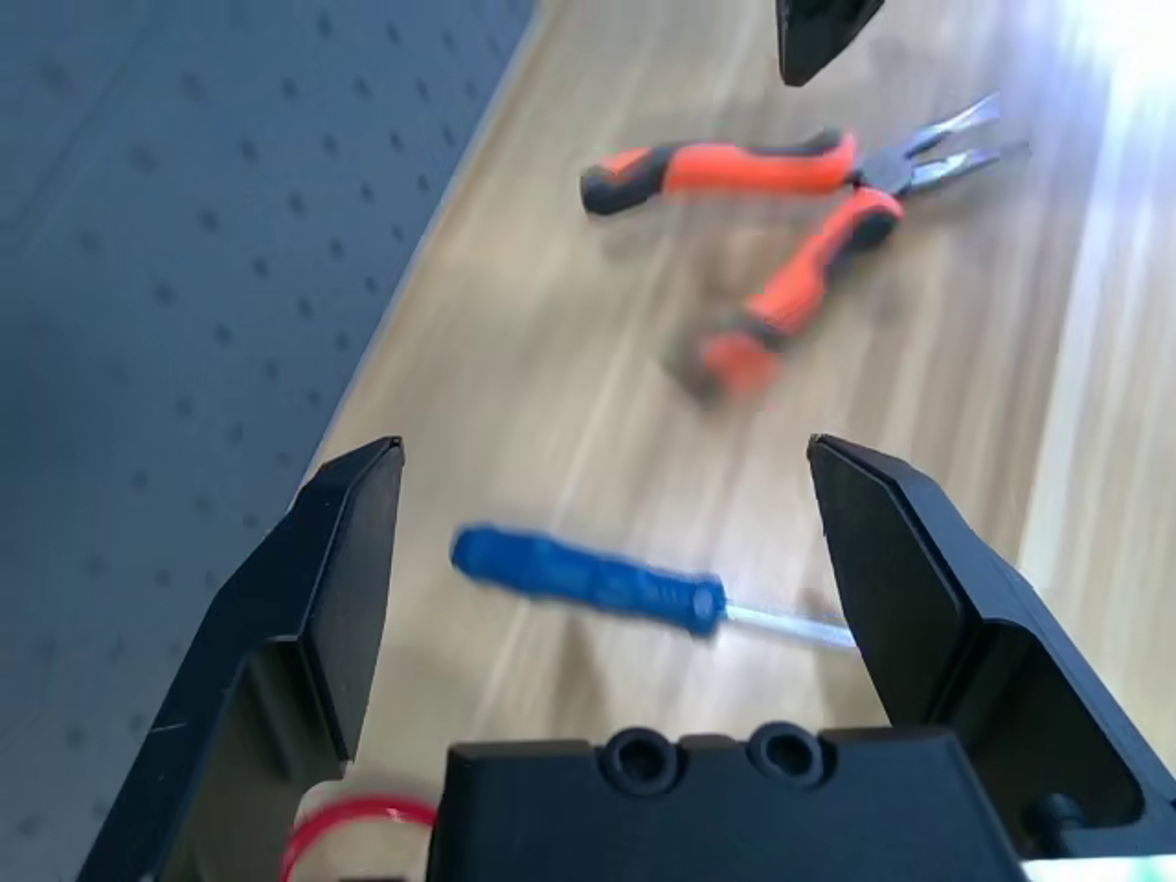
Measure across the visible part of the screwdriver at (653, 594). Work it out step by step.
Real size: about 1.6 cm
Opposite edges: (648, 618), (660, 567)
Apparent size = sqrt((660 - 648)^2 + (618 - 567)^2) = 52 px
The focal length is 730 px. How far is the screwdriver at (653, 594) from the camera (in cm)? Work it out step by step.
Depth = focal length * real size / apparent size = 730 * 1.6 / 52 = 22.5 cm
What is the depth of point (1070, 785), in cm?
7.3
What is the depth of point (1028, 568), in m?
0.202
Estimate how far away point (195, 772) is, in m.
0.065
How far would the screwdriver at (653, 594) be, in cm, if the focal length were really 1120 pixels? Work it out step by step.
Depth = focal length * real size / apparent size = 1120 * 1.6 / 52 = 34.5 cm
